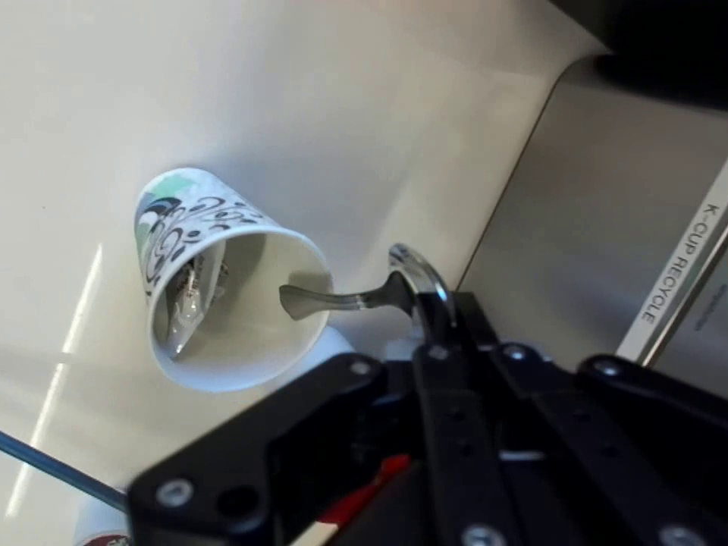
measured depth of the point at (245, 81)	32 cm
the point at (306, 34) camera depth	33 cm
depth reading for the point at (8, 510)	38 cm
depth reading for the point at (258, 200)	36 cm
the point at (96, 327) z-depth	35 cm
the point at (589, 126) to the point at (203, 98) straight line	24 cm
